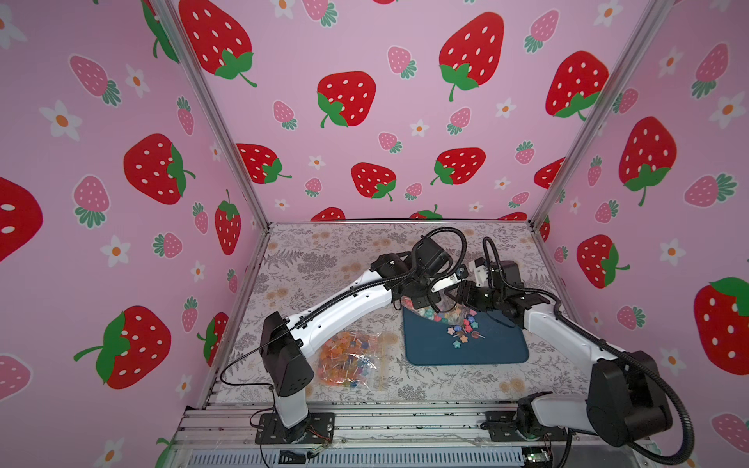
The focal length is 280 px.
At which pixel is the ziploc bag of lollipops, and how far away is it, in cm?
(349, 358), 86.0 cm
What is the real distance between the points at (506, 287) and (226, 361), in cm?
85.4
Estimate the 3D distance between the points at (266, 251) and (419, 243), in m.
0.789
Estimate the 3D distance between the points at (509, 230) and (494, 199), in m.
0.150
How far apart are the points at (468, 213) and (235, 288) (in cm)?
99.6
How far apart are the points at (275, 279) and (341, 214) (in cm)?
40.0
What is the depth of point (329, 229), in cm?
123.0
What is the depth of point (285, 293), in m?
1.028
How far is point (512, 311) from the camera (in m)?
0.637
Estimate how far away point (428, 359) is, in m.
0.864
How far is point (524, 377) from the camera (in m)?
0.839
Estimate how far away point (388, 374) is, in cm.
84.4
